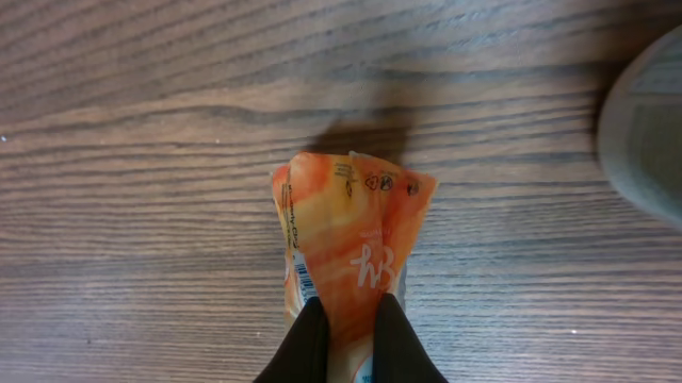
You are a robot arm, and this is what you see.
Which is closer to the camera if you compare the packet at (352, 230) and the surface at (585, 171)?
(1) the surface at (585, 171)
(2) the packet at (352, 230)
2
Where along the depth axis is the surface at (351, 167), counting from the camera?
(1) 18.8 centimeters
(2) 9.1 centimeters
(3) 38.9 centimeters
2
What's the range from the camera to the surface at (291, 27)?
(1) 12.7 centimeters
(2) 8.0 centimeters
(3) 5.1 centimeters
1
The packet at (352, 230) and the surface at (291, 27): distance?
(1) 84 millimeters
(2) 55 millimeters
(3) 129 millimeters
1
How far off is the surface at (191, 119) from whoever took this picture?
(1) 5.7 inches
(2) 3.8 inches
1
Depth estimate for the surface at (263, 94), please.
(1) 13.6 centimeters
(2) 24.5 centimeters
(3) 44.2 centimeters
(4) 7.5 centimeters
1
